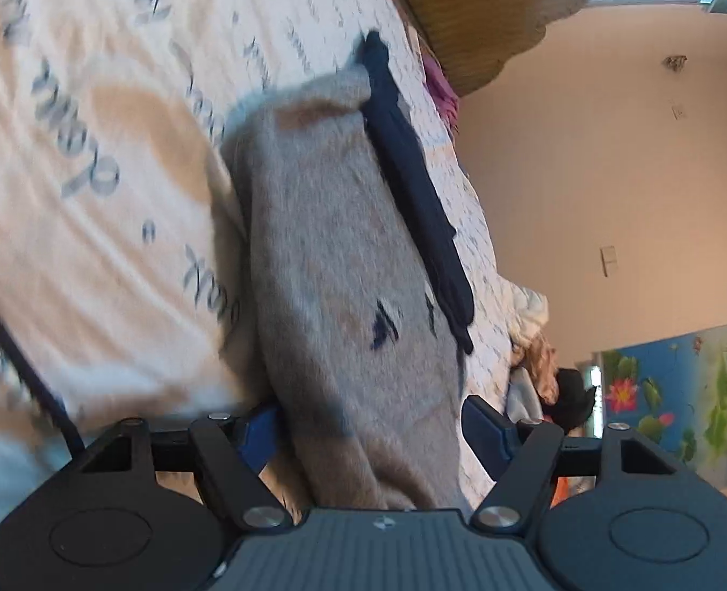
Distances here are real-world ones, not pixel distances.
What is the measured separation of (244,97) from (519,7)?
165.5 cm

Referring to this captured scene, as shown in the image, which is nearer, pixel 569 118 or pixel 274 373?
pixel 274 373

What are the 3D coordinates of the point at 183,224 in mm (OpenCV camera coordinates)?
(-63, -25, 129)

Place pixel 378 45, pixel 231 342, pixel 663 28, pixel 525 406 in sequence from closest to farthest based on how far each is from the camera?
pixel 231 342
pixel 378 45
pixel 525 406
pixel 663 28

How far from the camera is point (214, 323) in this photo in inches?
5.53

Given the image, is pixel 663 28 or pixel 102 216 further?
pixel 663 28

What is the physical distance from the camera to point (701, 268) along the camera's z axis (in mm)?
1762

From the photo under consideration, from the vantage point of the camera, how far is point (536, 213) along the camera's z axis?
213.6cm

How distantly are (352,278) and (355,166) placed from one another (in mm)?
94

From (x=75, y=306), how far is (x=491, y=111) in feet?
8.244

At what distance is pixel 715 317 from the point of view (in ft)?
5.680

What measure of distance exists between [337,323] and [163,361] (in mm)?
106

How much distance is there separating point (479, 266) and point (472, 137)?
1.724 meters

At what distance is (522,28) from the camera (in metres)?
1.401

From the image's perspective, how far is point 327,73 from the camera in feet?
0.882

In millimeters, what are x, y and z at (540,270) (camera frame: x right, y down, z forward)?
(1015, -151, 2153)

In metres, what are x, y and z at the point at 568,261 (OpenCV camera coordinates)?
(1.176, -0.205, 2.089)

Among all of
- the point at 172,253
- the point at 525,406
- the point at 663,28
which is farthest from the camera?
the point at 663,28

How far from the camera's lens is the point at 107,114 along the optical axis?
9.7 cm

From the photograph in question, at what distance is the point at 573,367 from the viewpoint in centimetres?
211.0

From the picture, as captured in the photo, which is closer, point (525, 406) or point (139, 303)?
point (139, 303)

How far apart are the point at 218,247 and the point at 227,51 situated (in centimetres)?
9.8

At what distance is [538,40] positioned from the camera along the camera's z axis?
151.3 cm
